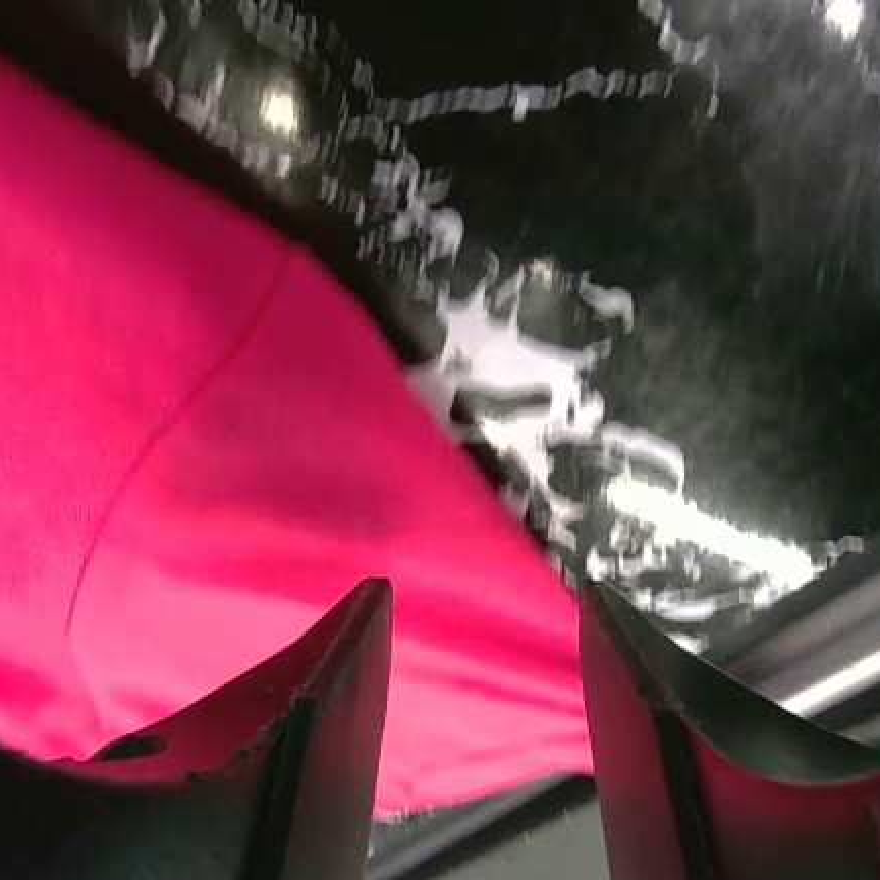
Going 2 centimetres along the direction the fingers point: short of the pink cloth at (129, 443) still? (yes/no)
No

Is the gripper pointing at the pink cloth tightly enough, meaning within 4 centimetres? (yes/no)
No

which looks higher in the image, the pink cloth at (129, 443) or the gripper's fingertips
The pink cloth at (129, 443)

